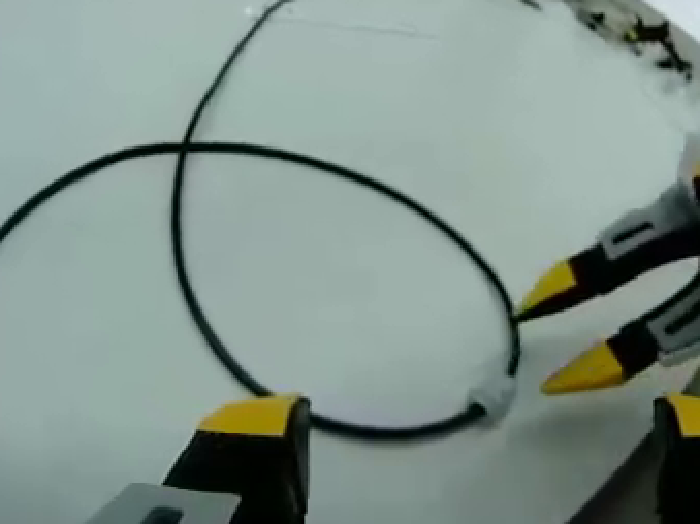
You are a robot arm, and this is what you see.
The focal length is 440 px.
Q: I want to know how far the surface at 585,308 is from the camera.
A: Roughly 0.323 m.
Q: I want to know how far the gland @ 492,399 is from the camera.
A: Roughly 0.234 m.
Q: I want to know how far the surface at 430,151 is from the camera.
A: Roughly 0.400 m.
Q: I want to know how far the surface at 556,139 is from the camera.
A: Roughly 0.505 m.
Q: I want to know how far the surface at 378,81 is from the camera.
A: Roughly 0.458 m.
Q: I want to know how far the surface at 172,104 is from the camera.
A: Roughly 0.336 m.
